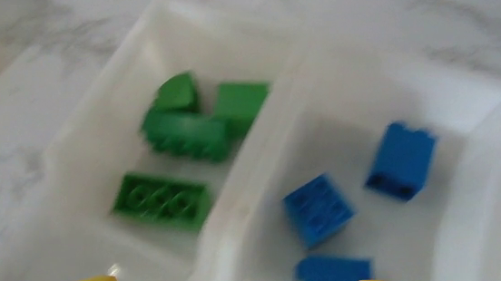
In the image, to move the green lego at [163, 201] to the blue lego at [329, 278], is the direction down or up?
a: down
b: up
a
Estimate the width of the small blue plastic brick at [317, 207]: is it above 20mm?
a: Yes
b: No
a
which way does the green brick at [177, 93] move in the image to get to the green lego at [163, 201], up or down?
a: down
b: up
a
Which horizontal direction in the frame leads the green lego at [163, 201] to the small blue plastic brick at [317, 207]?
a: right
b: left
a
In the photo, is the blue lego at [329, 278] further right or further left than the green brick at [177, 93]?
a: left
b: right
b
